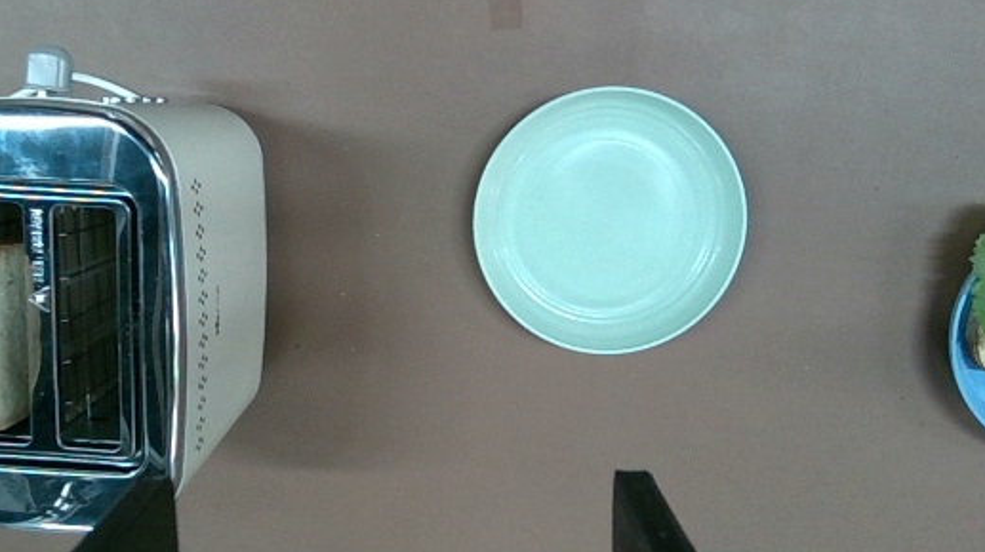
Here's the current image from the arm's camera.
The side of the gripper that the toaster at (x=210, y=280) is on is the left.
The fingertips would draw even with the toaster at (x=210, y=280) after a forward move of 28 centimetres.
